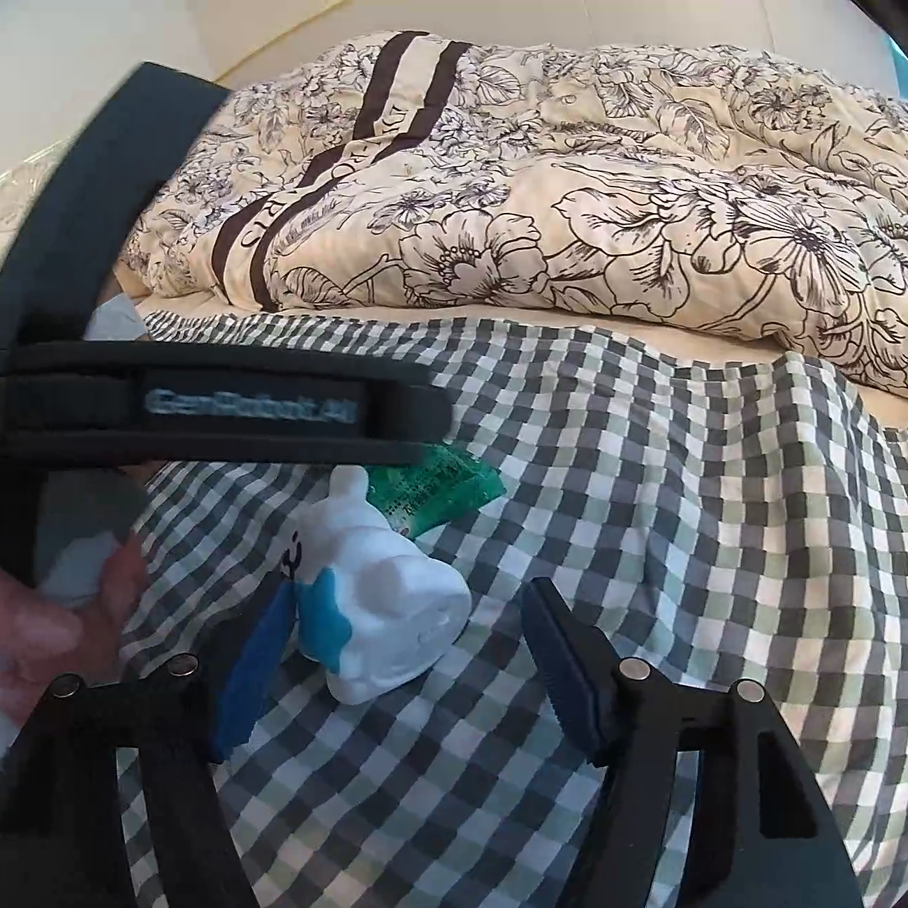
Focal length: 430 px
<question>Is the white plush toy at (380, 610)'s width bigger than 2 cm? (Y/N)</question>
<answer>Y.</answer>
